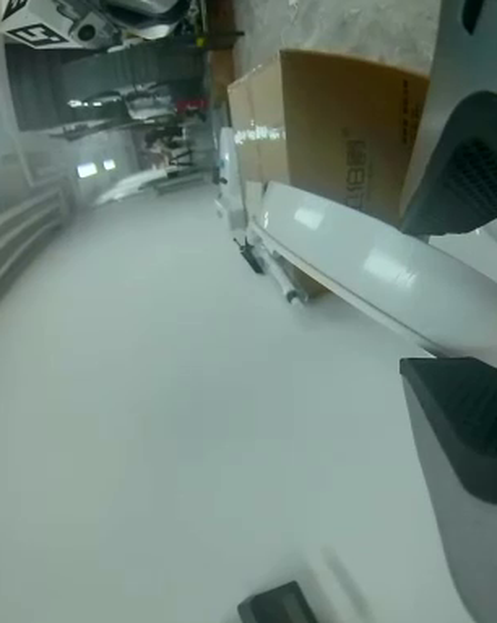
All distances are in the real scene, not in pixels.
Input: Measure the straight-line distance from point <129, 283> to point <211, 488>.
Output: 109.5 cm
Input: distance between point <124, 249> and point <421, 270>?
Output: 193.3 cm
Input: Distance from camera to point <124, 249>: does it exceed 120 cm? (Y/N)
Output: Y
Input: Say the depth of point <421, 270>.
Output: 8.1 cm
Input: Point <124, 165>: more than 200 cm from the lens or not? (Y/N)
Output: Y
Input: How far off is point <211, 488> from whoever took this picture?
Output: 48.3 cm
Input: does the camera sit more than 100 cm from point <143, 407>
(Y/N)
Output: N
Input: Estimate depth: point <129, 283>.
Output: 126.6 cm
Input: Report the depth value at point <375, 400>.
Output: 56.4 cm
